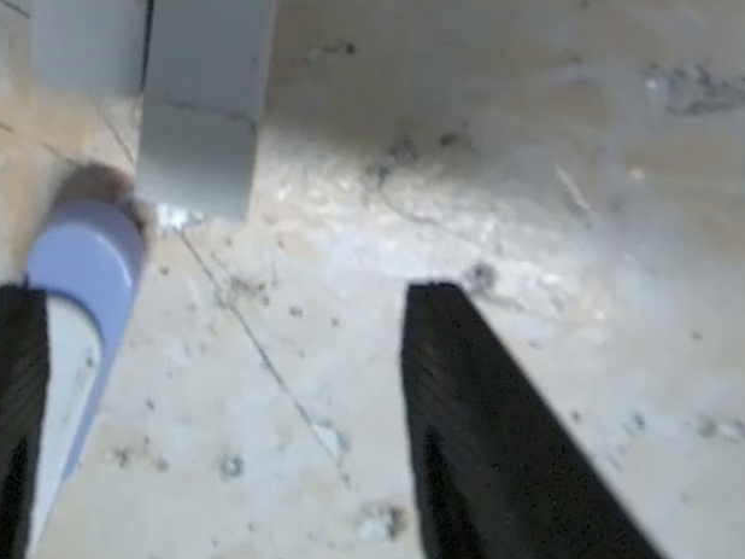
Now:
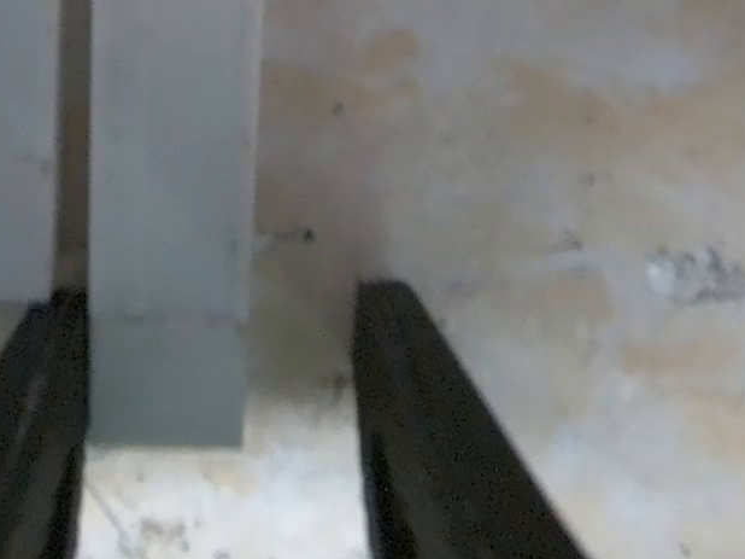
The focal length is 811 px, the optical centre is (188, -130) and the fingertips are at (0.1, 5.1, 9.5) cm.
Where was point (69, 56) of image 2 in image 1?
out of view
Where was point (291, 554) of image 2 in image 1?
[350, 314]
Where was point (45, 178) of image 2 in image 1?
[139, 3]
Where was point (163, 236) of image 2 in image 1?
[208, 47]
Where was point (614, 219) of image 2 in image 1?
[608, 38]
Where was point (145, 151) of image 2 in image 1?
out of view
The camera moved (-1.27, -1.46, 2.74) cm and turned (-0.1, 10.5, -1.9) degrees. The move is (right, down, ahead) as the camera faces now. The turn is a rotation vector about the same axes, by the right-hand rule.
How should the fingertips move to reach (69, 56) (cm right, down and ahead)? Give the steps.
Match in image 1: out of view, so can't triangulate
Depth by eye ≈ 8.7 cm
Right of the camera = (x - centre x) · depth / focal length = (69 - 188) · 8.7 / 811 = -1.3 cm
Down from the camera = (y - centre y) · depth / focal length = (56 - (-130)) · 8.7 / 811 = 2.0 cm
Offset = (right, down, depth) - fingertips = (-1.3, 2.0, 8.7) - (0.1, 5.1, 9.5) = (-1.4, -3.1, -0.8) cm
Between the fingers? no
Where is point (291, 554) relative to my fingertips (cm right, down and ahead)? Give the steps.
Match in image 1: (350, 314)
Lens distortion: small
Without the rotation = (350, 314) rotated by (0.1, -10.5, 1.9) degrees = (185, 307)
Disparity in y = 307 - 554 = -247 px
Pixels from centre = 307 - (-130) = 437 px
Depth = (focal length · move down - pixels from centre · move ahead) / disparity = (811 · (-1.46) - 437 · 2.74) / (-247) = (-1184.06 - 1197.38) / (-247) = -2381.44 / (-247) = 9.6 cm
Right of the camera ≈ 1.2 cm
Down from the camera ≈ 7.6 cm
Offset = (right, down, depth) - fingertips = (1.2, 7.6, 9.6) - (0.1, 5.1, 9.5) = (1.1, 2.5, 0.1) cm
Between the fingers? no
